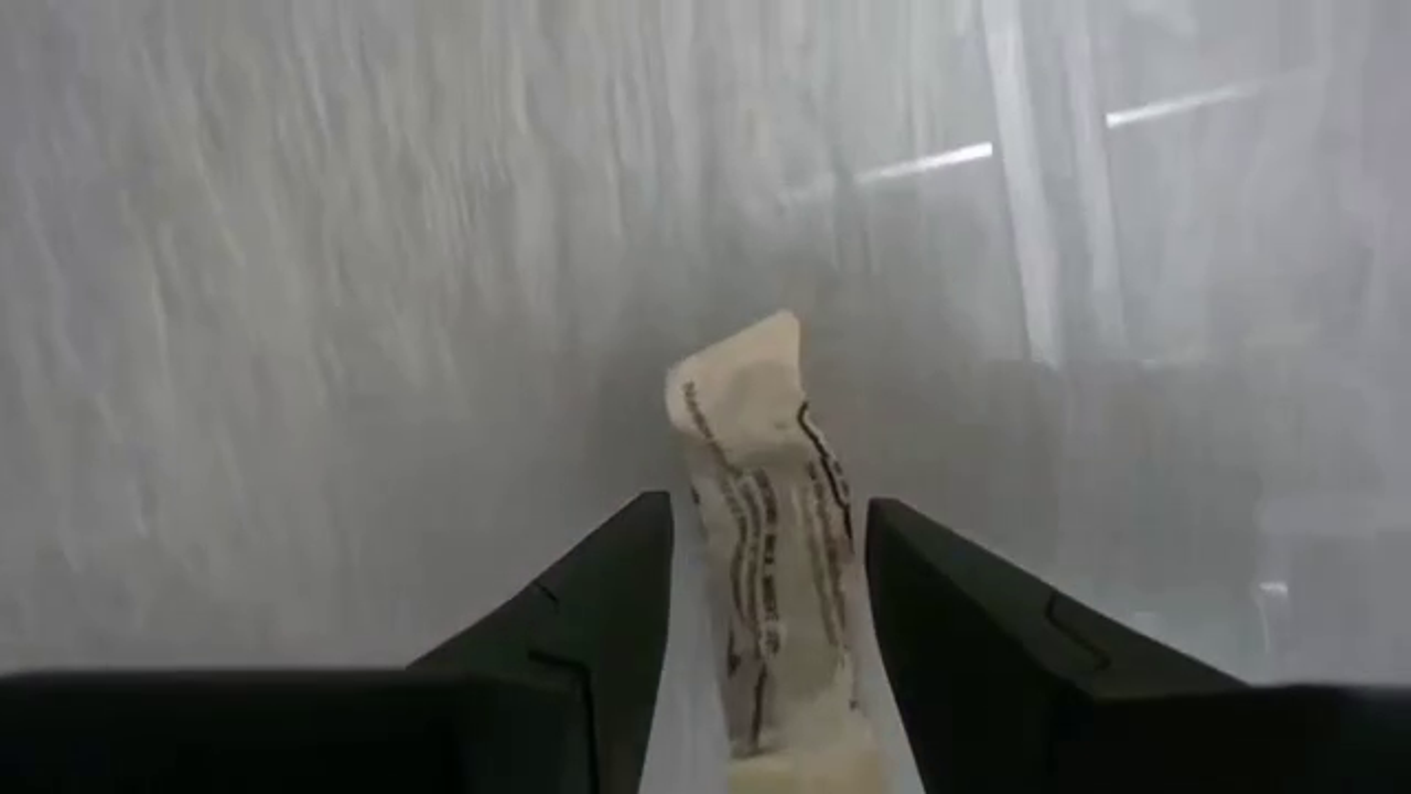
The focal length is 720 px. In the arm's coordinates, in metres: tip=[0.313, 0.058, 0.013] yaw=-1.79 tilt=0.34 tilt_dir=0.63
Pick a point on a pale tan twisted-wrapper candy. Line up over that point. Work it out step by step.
Pale tan twisted-wrapper candy: pixel (750, 442)
Going straight down, the gripper lands at: (780, 523)
Error right in the picture: about -0.005 m
Error up in the picture: about 0.012 m
Picture right, in the arm's axes = (cos(yaw), sin(yaw)) = (cos(-1.79), sin(-1.79)) = (-0.217, -0.976)
Picture up, in the arm's axes = (-sin(yaw), cos(yaw)) = (0.976, -0.217)
Move = error right * picture right + error up * picture up = -0.005 * (-0.217, -0.976) + 0.012 * (0.976, -0.217) = (0.013, 0.002) m
New position = tip + move = (0.313, 0.058) + (0.013, 0.002) = (0.326, 0.060) m
Distance to move = sqrt(0.013^2 + 0.002^2) = 0.013 m
Lined up already (within 0.02 m)? 0.013 < 0.02, so yes
